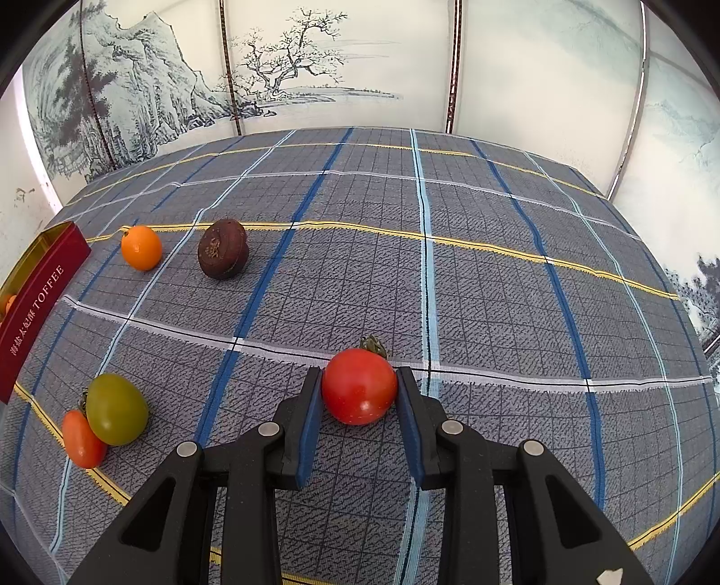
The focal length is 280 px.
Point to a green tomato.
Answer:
(117, 408)

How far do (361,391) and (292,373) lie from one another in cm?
4.5

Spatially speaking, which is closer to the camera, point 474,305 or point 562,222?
point 474,305

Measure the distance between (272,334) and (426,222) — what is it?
0.483 ft

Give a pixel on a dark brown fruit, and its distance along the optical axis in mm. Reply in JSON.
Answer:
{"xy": [224, 255], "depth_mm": 160}

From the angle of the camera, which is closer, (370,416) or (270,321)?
(370,416)

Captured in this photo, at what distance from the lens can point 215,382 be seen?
0.127 m

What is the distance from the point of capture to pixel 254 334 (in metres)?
0.146

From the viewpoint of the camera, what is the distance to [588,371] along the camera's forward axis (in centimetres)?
12.2

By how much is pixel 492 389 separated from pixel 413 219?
145 millimetres

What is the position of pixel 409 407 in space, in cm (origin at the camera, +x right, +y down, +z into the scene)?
(1.8, 3.5, 9.1)

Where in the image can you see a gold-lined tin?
(38, 288)

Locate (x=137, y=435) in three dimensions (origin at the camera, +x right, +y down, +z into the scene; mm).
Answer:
(-114, 67, 96)

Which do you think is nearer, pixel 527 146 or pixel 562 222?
pixel 562 222

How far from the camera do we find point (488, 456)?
0.202 feet

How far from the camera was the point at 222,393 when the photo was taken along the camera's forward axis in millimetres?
123

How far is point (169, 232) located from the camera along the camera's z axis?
0.726ft

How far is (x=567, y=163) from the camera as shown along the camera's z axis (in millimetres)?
451

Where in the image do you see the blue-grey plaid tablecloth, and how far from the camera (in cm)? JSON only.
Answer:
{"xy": [495, 293], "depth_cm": 16.3}

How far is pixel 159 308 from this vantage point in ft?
0.525

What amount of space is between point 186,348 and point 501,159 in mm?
445

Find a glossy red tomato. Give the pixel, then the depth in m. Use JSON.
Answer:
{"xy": [359, 386], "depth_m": 0.102}
